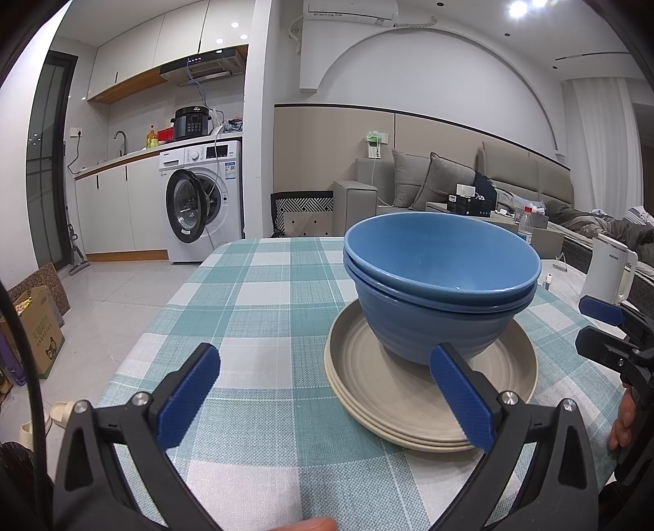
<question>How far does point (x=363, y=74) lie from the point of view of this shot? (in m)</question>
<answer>1.71 meters</answer>
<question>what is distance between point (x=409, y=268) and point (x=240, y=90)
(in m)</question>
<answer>2.30 meters</answer>
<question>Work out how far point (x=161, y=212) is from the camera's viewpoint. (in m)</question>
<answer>1.49 meters</answer>
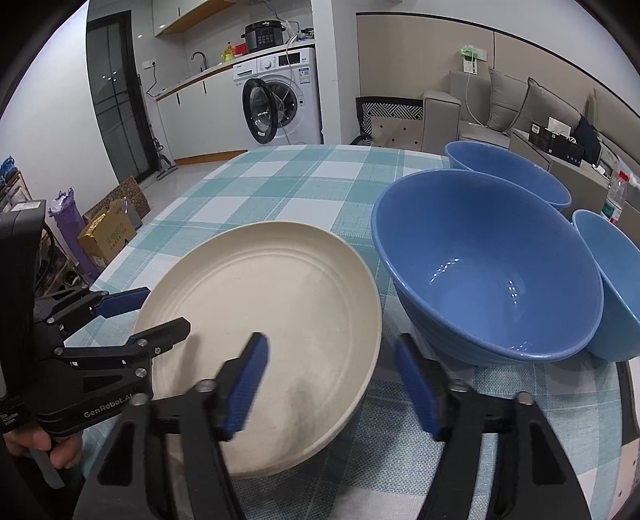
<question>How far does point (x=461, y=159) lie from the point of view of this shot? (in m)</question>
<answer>0.26 meters</answer>
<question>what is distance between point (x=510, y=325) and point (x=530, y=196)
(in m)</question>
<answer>0.11 meters</answer>
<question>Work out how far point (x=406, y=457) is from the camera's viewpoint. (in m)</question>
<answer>0.12 meters</answer>
